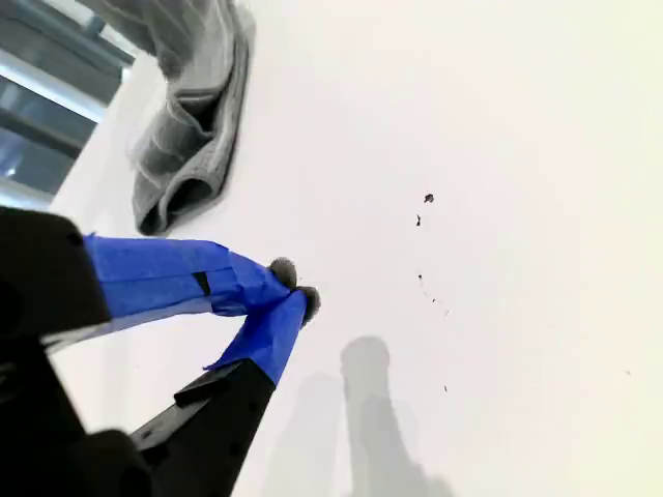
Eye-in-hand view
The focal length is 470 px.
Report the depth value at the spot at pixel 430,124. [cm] approximately 17.1 cm
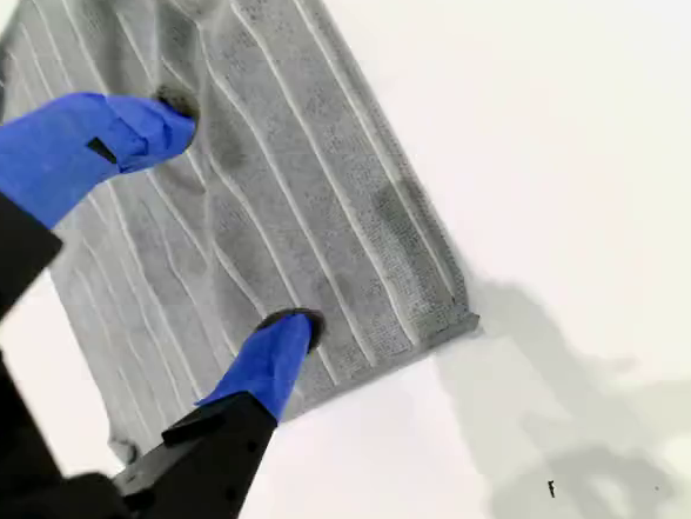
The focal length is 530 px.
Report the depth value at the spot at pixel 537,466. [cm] approximately 18.5 cm
